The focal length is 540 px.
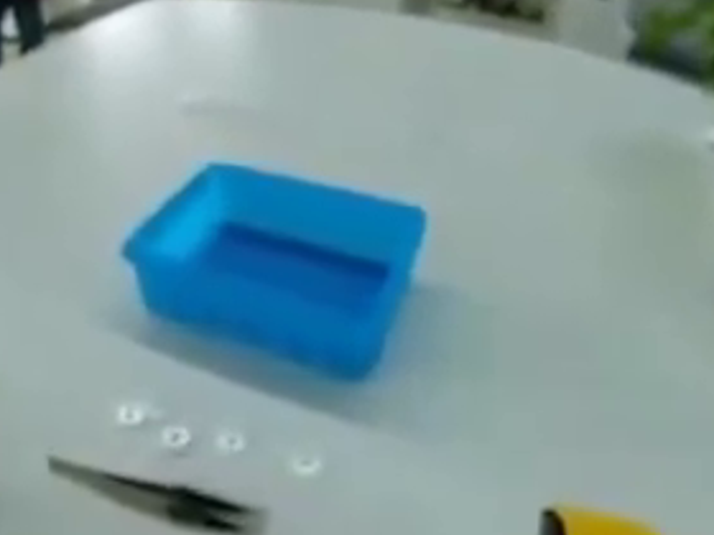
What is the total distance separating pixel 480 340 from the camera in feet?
1.176

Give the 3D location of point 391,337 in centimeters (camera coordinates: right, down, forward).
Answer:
(2.3, 4.6, 35.4)

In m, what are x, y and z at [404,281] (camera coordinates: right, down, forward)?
(0.028, 0.008, 0.322)

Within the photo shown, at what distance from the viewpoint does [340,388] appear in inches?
12.53

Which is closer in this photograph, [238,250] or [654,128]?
[238,250]

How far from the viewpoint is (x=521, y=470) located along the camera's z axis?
0.284m

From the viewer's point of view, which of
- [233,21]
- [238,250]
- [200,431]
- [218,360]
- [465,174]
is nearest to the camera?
[200,431]

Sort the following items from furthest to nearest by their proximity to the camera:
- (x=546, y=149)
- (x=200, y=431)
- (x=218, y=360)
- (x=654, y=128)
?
1. (x=654, y=128)
2. (x=546, y=149)
3. (x=218, y=360)
4. (x=200, y=431)

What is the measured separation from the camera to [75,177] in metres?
0.473

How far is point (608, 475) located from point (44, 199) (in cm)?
50.2

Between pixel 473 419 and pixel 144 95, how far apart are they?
1.820ft

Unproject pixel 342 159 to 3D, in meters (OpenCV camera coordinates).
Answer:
(-0.012, -0.106, 0.528)

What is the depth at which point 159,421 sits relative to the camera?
0.285 m

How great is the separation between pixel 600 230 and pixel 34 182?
1.792ft

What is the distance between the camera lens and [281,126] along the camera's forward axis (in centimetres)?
57.3

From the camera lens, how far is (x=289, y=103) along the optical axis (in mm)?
624

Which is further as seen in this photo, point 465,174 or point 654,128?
point 654,128

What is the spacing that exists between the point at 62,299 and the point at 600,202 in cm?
49.4

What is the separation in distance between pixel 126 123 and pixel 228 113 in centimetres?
12.0

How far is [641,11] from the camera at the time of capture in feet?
5.653

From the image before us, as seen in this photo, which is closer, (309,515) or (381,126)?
(309,515)

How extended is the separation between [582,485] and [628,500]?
0.106 feet

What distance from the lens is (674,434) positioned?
11.99 inches
